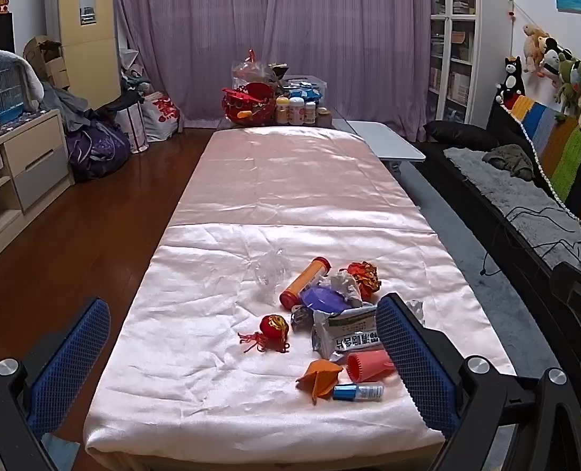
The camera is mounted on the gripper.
distance camera the white printed packet at (345, 331)
=> Around 37.5 centimeters.
Could you estimate how far the point at (52, 23) is from the camera?
=> Around 141.9 centimeters.
The small blue-capped tube at (359, 392) or the red-gold wrapper ball at (364, 274), farther from camera?
=> The red-gold wrapper ball.
How far away does the red basket at (250, 103) sit from the point where this was shot?
=> Around 115.4 centimeters.
